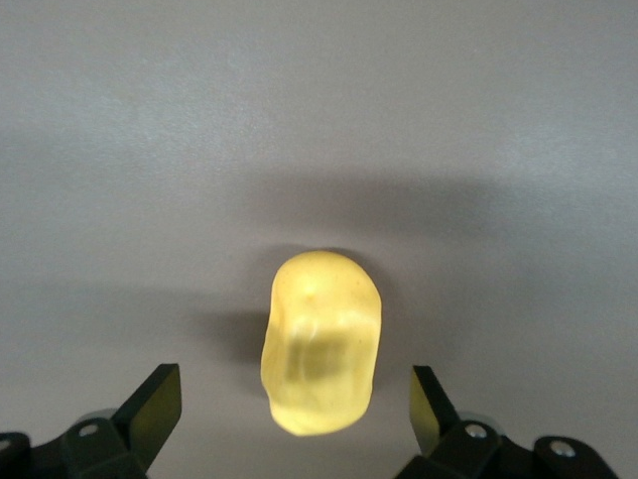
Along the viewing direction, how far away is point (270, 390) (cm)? Looks like 18.1 centimetres.
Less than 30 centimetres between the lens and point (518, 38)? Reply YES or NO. YES
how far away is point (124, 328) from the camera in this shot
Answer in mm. Depth: 212 millimetres.
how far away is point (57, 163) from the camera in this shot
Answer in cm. 19.6 centimetres or so.
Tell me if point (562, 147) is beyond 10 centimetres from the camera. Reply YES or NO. YES
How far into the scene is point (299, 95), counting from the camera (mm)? I'd estimate 194 millimetres.
